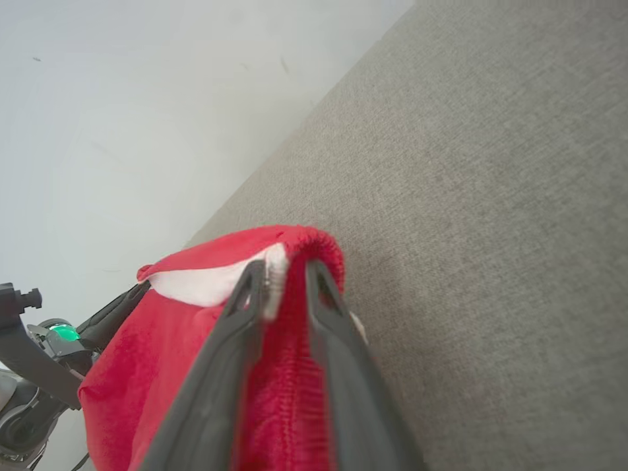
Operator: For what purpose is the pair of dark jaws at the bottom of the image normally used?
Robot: Grasping and holding objects
Operator: Out of the spot at [598, 229] and the spot at [250, 53], which one is the farther away?
Robot: the spot at [250, 53]
Operator: What is the depth value of the spot at [440, 143]? Give it in cm. A rough figure will do. Write numbers in words.
Robot: thirteen centimetres
Operator: distance camera the pale wall located at [72, 97]
Give it in cm. A rough figure will do. Write numbers in words.
Robot: thirty-eight centimetres
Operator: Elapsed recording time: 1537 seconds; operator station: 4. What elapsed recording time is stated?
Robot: The stated elapsed recording time is 1537 seconds.
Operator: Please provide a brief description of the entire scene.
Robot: A piece of red fabric with a white section is positioned at the jaws of a dark gripper in the foreground. A textured grey surface extends across the right side, and a pale wall occupies the upper left. At the left edge, part of another robotic device with a green light is visible beside the fabric.
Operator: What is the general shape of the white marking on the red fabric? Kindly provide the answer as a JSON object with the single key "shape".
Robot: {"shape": "strip"}
Operator: Using depth, how far is the spot at [404, 314] from the pale wall located at [72, 97]? Give it in cm. A rough figure will do. Write numbers in words.
Robot: forty-seven centimetres
